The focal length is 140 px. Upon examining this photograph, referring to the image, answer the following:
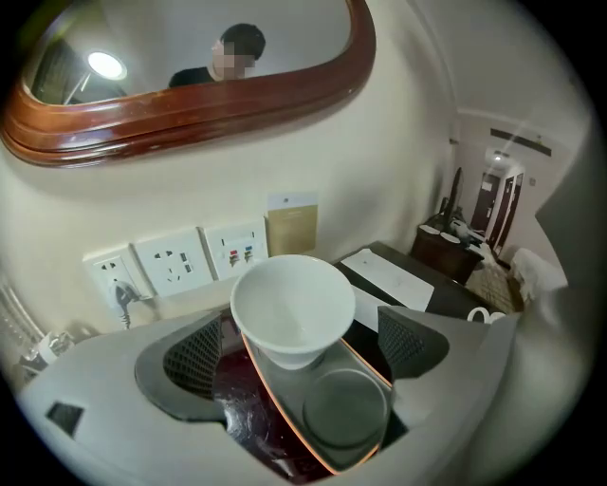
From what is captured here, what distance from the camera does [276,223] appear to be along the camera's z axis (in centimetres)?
23.0

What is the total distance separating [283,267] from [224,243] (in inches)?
4.41

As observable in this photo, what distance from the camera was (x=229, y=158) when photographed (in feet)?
0.512

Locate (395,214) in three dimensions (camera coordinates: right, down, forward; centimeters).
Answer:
(38.3, -10.4, 50.5)

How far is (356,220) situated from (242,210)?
0.920 ft

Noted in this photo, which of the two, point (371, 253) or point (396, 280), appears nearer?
point (396, 280)

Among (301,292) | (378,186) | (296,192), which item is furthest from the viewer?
(378,186)

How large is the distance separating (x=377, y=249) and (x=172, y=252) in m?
0.489

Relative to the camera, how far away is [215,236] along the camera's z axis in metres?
0.178

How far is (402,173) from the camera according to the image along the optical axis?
42.8cm

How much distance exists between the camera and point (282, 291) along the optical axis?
0.127m

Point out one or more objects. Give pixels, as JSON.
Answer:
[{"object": "white cup", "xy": [292, 306]}, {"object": "wood-framed mirror", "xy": [142, 128]}, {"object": "tea tray", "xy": [347, 411]}]

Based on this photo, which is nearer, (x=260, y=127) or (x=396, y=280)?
(x=260, y=127)

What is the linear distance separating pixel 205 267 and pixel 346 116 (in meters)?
0.363

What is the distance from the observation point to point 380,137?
0.967 ft

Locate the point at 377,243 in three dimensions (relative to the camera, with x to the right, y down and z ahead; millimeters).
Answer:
(261, 12, 450)

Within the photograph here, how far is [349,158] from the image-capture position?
265mm

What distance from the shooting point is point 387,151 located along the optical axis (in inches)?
13.10
